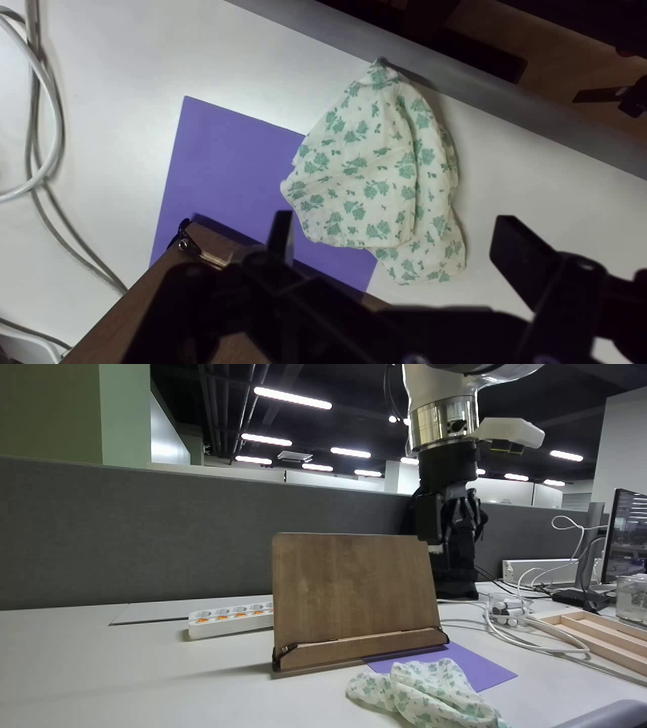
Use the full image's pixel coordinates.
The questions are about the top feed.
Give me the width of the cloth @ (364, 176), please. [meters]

~0.208 m.

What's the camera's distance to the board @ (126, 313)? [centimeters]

~34.0 cm.

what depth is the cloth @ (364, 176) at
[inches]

~14.4 in.

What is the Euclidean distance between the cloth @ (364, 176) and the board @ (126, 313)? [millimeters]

~255 mm.

